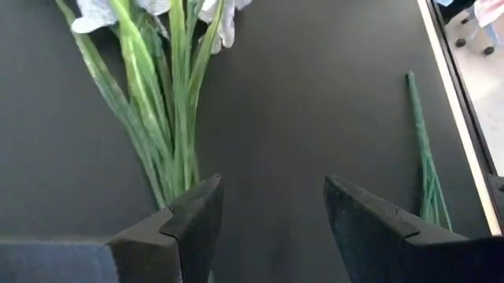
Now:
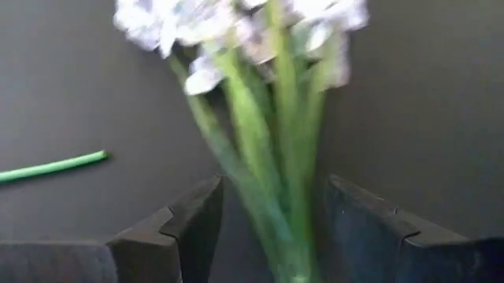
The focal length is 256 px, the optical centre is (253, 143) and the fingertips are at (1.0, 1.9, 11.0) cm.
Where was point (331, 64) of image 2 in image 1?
[220, 27]
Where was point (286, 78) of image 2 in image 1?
[178, 34]
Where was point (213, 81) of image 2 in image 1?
[103, 22]
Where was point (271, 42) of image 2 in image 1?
out of view
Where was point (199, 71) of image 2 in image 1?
[87, 7]
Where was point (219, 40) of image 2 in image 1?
out of view
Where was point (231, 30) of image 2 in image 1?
out of view
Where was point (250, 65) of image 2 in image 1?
[143, 15]
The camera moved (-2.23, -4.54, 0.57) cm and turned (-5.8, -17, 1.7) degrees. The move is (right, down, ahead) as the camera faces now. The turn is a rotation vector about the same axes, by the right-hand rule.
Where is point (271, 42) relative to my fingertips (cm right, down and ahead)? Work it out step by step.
Match in image 1: out of view, so can't triangulate
Estimated depth ≈ 12.6 cm
Right of the camera = (x − centre x) × depth / focal length = (271 − 253) × 12.6 / 256 = 0.9 cm
Down from the camera = (y − centre y) × depth / focal length = (42 − 143) × 12.6 / 256 = -5.0 cm
From the fingertips = (right, down, depth) − fingertips = (0.9, -5.0, 12.6) − (1.0, 1.9, 11.0) = (-0.1, -6.9, 1.6) cm
Between the fingers? no
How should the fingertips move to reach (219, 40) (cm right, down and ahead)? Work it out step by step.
Match in image 1: out of view, so can't triangulate
Estimated depth ≈ 12.2 cm
Right of the camera = (x − centre x) × depth / focal length = (219 − 253) × 12.2 / 256 = -1.6 cm
Down from the camera = (y − centre y) × depth / focal length = (40 − 143) × 12.2 / 256 = -4.9 cm
From the fingertips = (right, down, depth) − fingertips = (-1.6, -4.9, 12.2) − (1.0, 1.9, 11.0) = (-2.6, -6.8, 1.2) cm
Between the fingers? no
